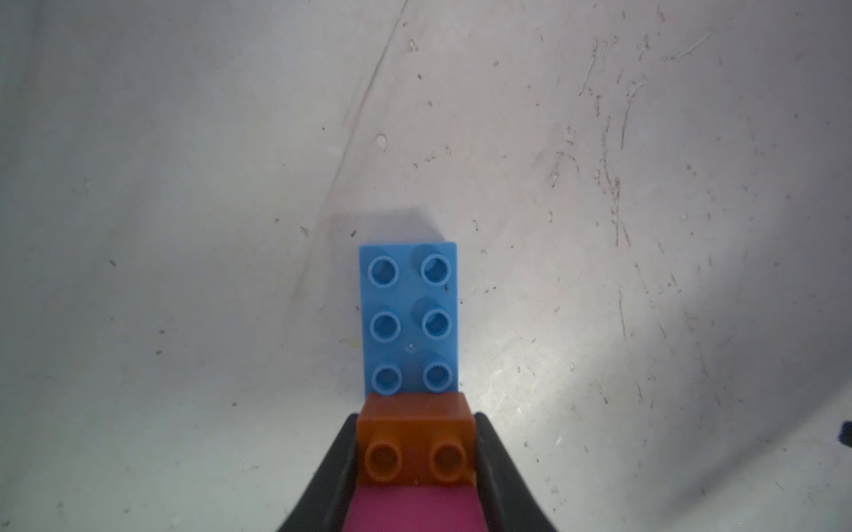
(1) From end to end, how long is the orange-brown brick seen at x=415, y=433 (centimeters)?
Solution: 3.1 centimeters
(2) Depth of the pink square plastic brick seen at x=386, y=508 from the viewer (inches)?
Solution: 2.8 inches
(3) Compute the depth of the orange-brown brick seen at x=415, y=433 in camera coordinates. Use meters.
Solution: 0.078 meters
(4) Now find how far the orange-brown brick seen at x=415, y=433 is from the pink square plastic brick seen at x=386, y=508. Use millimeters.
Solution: 17 millimeters
